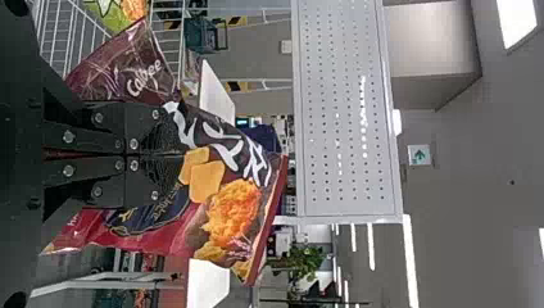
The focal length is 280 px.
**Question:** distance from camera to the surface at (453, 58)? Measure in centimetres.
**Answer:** about 223.3 centimetres

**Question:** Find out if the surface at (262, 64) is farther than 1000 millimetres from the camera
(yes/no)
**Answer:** yes

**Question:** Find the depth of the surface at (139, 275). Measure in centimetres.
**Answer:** about 156.8 centimetres

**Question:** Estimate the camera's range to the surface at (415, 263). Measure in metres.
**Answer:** about 3.421 metres

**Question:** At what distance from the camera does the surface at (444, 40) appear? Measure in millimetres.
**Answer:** about 2270 millimetres

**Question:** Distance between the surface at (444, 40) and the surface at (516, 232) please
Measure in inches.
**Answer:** about 60.5 inches

